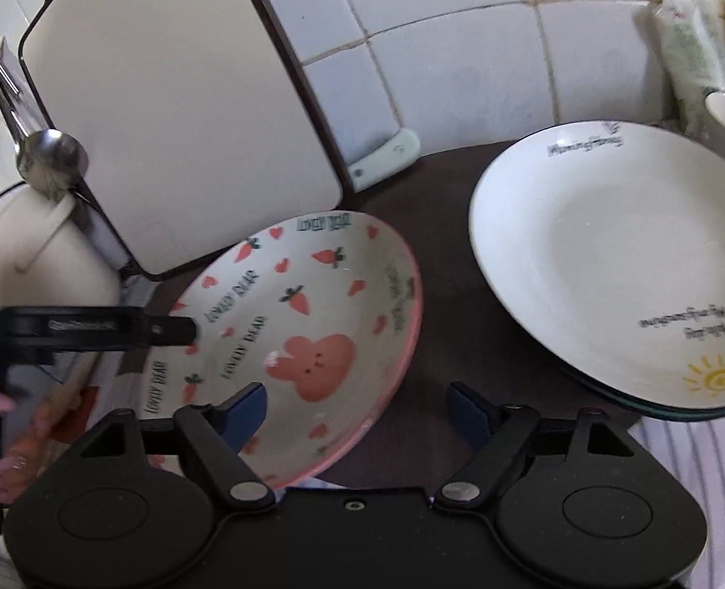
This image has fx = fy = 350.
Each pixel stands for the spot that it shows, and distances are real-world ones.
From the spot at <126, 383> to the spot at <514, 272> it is 31.8 cm.
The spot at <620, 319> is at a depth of 14.0 cm.
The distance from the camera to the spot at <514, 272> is 17.1 cm.
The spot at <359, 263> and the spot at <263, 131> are 13.8 cm apart.
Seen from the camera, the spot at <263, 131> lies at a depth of 25.9 cm.
